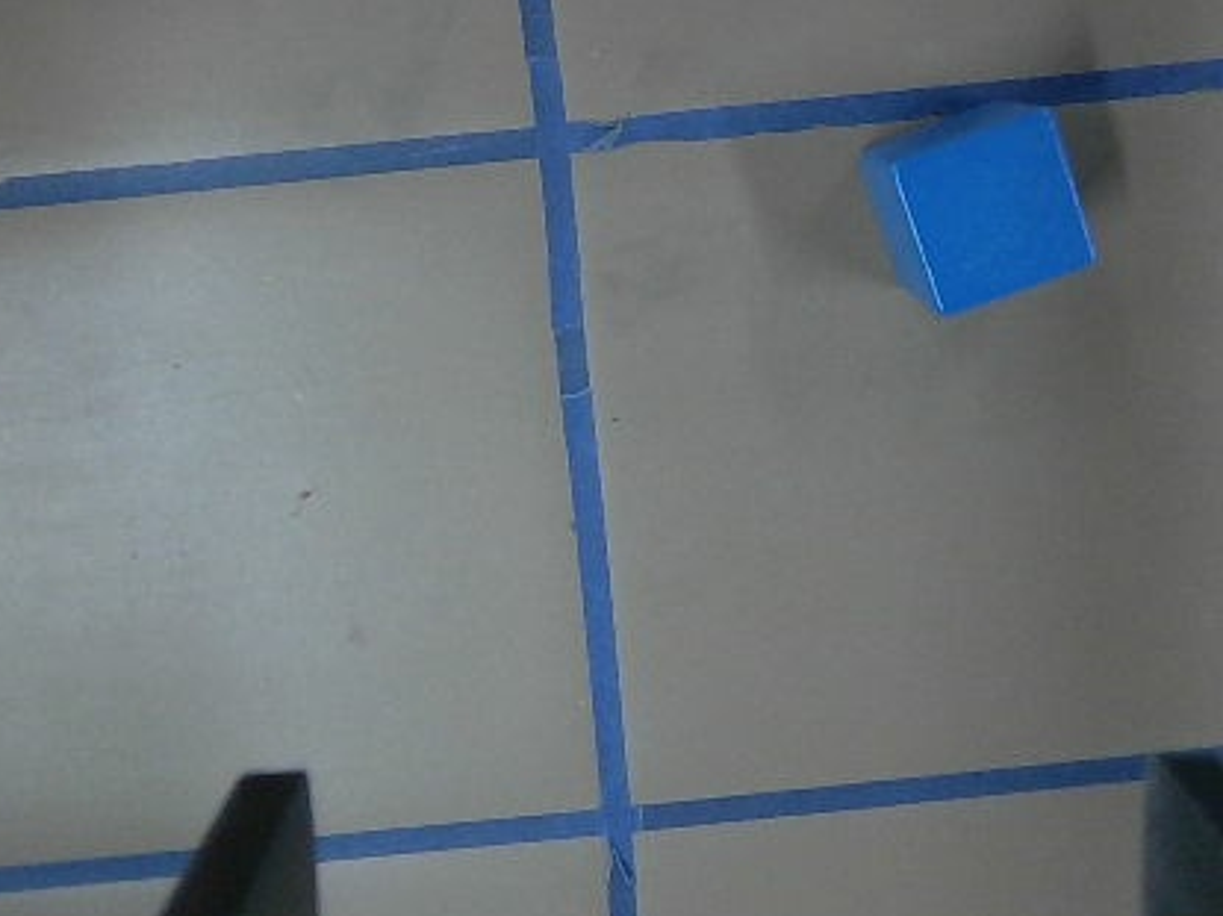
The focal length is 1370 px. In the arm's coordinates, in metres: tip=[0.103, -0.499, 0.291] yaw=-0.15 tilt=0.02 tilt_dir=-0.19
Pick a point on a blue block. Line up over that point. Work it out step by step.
Blue block: at (976, 189)
Spot straight below the gripper: (637, 376)
Gap right in the picture ~ 0.098 m
Gap up in the picture ~ 0.061 m
Picture right, in the arm's axes = (cos(yaw), sin(yaw)) = (cos(-0.15), sin(-0.15)) = (0.989, -0.149)
Picture up, in the arm's axes = (-sin(yaw), cos(yaw)) = (0.149, 0.989)
Move = gap right * picture right + gap up * picture up = 0.098 * (0.989, -0.149) + 0.061 * (0.149, 0.989) = (0.106, 0.046) m
Goal = tip + move = (0.103, -0.499) + (0.106, 0.046) = (0.209, -0.453) m
Length of the move = sqrt(0.106**2 + 0.046**2) = 0.116 m
Already lined up (within 0.02 m)? 0.116 >= 0.02, so no
